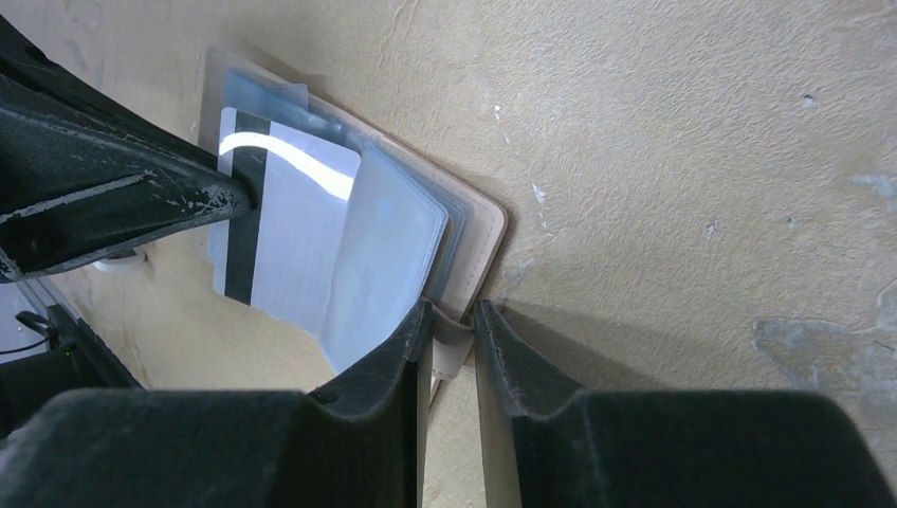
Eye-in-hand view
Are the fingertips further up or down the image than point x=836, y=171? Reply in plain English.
In the image, the fingertips appear further down.

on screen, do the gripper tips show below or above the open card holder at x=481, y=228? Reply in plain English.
In the 2D image, the gripper tips are below the open card holder at x=481, y=228.

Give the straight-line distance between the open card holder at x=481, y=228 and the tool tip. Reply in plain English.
About 28 millimetres.

